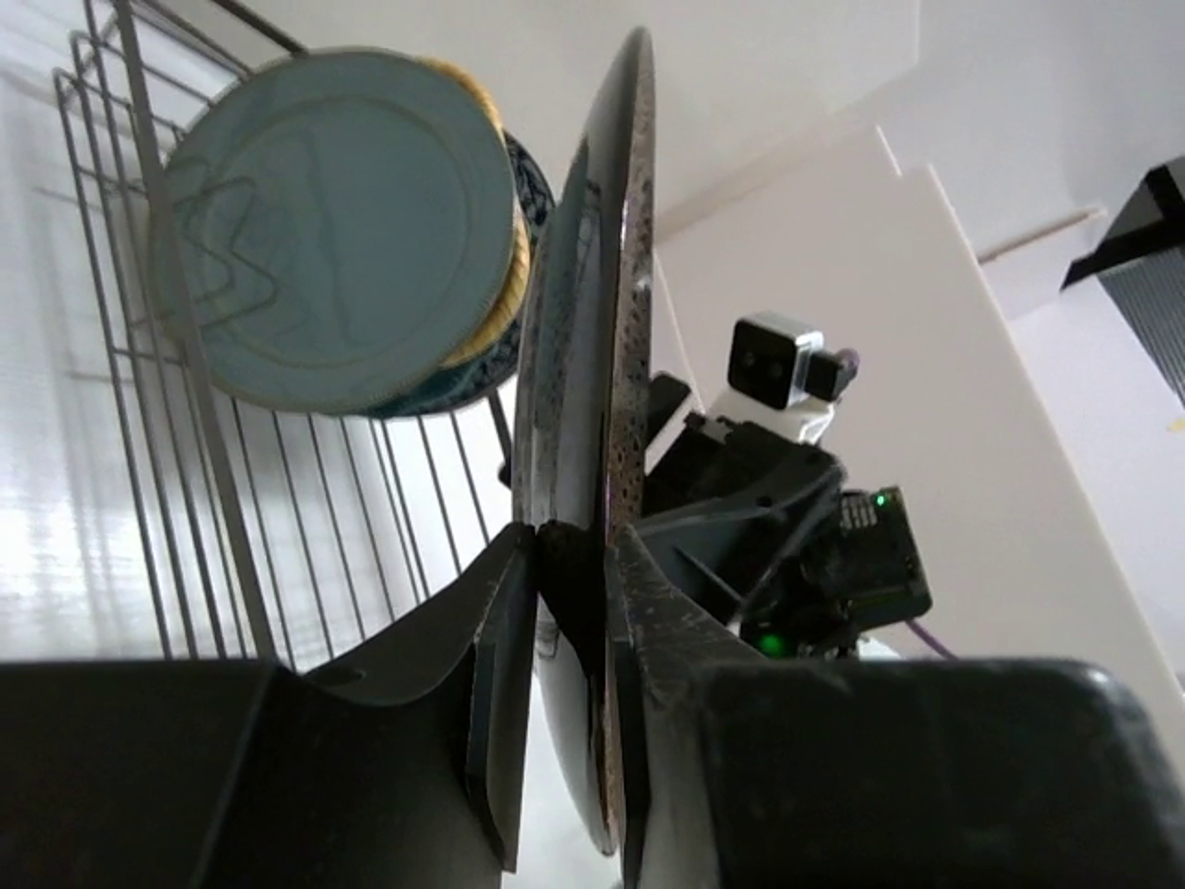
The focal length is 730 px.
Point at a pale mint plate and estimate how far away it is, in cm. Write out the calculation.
Location: (334, 223)
Edges: (304, 411), (388, 53)
Apparent span = sqrt((388 - 304)^2 + (411 - 53)^2) = 368 px
Real span ≈ 21.9 cm
Distance = focal length * real span / apparent span = 730 * 21.9 / 368 = 43.4 cm
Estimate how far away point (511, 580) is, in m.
0.110
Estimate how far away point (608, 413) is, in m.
0.132
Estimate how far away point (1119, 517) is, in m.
1.813
